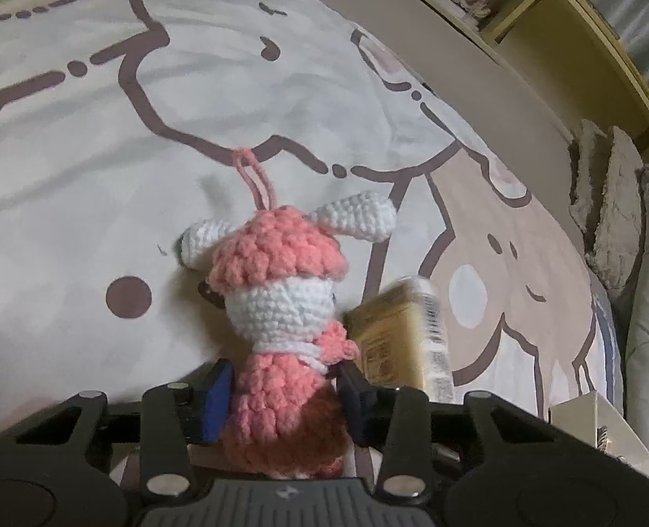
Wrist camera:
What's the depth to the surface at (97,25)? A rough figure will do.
20 cm.
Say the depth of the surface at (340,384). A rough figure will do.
13 cm.
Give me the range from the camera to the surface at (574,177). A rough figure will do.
79 cm.
